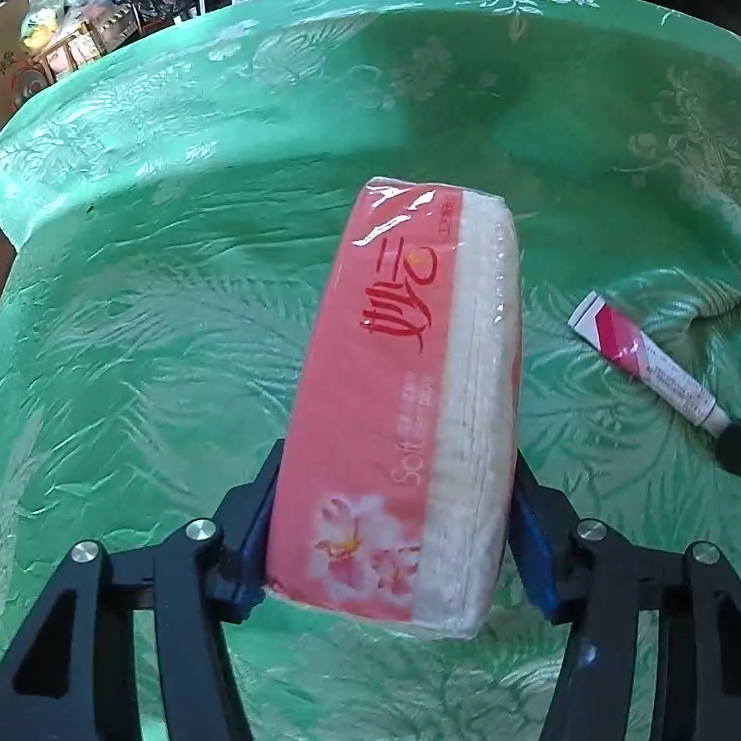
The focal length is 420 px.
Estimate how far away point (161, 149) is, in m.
0.268
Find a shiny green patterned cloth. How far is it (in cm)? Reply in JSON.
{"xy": [171, 198], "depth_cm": 26.9}
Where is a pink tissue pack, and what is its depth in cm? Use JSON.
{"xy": [394, 479], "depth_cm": 8.3}
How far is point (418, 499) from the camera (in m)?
0.081
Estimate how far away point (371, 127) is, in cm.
25.8
